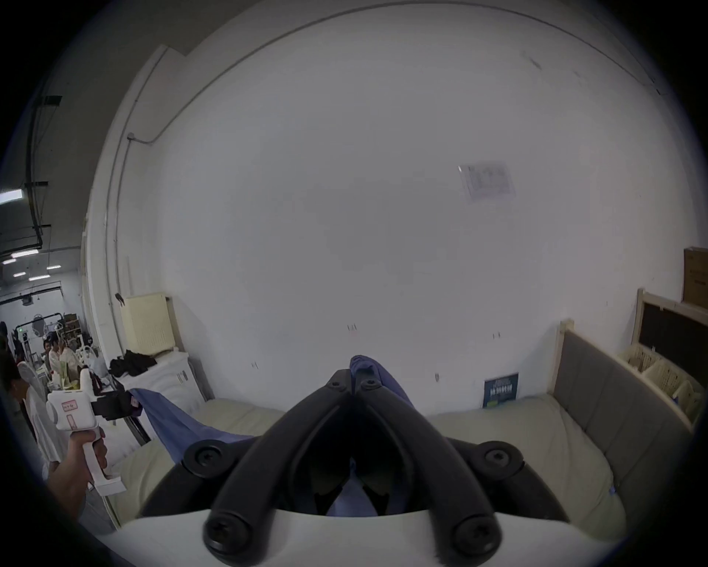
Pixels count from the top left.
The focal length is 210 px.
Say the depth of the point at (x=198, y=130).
~1.036 m

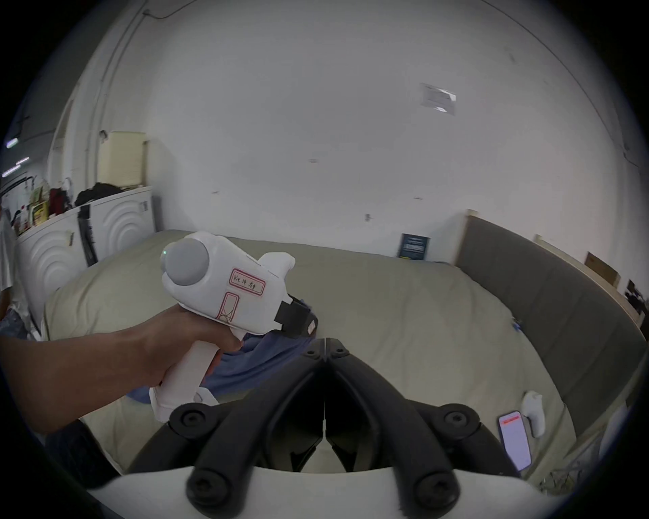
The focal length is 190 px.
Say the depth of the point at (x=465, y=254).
~0.855 m

